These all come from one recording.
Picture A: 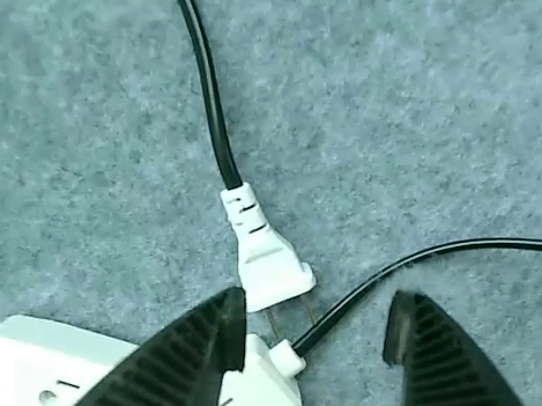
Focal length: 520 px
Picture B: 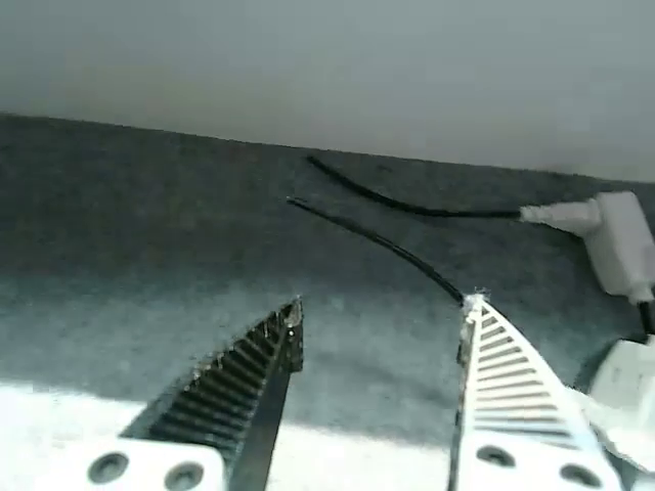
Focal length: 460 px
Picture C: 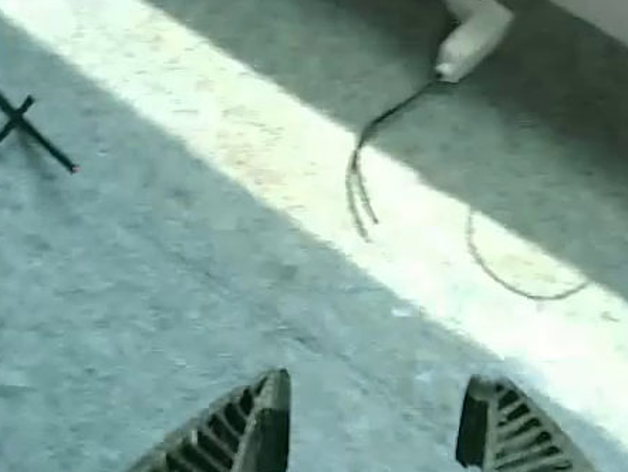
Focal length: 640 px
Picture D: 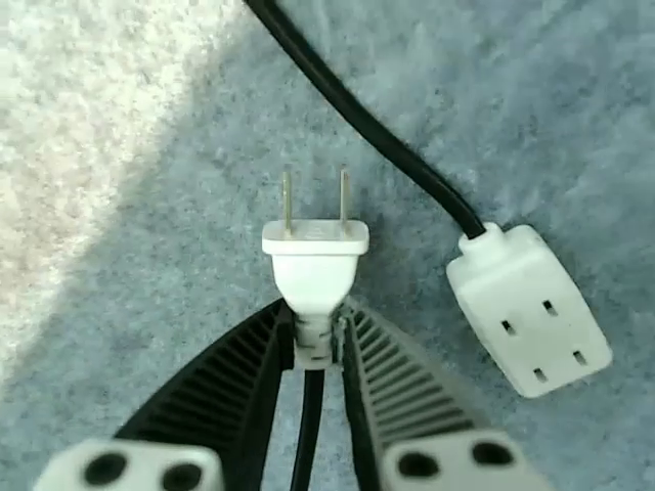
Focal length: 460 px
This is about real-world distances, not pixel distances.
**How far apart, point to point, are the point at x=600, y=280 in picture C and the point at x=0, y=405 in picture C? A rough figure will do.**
344 millimeters

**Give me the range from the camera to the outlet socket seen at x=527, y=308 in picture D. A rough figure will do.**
127 millimeters

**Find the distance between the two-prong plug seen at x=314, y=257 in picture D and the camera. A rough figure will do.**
112 millimeters

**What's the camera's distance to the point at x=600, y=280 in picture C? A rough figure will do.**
388 millimeters

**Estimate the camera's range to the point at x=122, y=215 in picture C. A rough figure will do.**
372 millimeters

